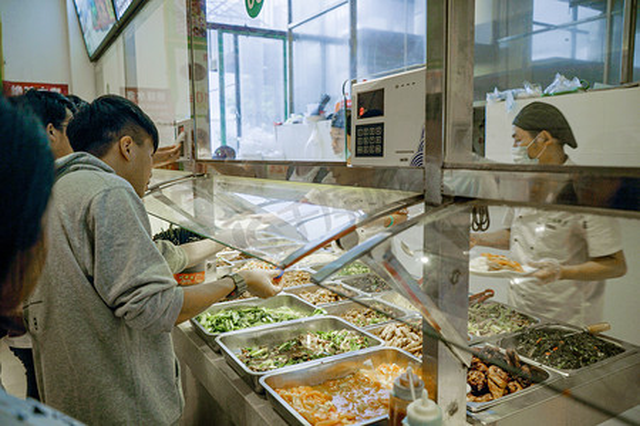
- please estimate depth for the dark cap @ column 545, row 122
(in centimeters)
- Its depth is about 274cm.
- Actual length of the white plate @ column 485, row 271, please. (in centimeters)
- close to 21cm
- Say the depth of the white plate @ column 485, row 271. (in centimeters)
- 213cm from the camera.
